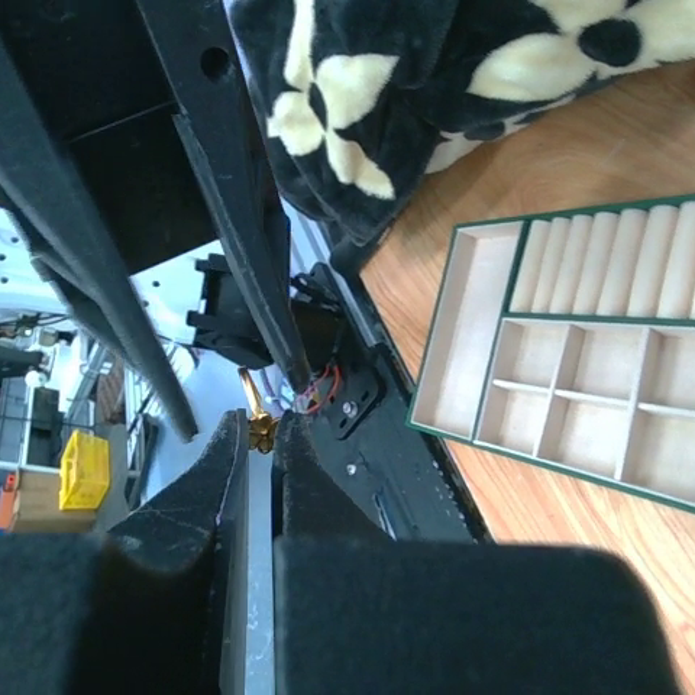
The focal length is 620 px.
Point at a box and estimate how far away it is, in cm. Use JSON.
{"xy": [598, 361], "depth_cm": 35.2}
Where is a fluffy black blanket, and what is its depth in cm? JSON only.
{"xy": [394, 80], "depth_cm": 36.3}
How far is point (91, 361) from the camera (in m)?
1.444
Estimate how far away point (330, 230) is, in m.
0.664
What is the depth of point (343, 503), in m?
0.089
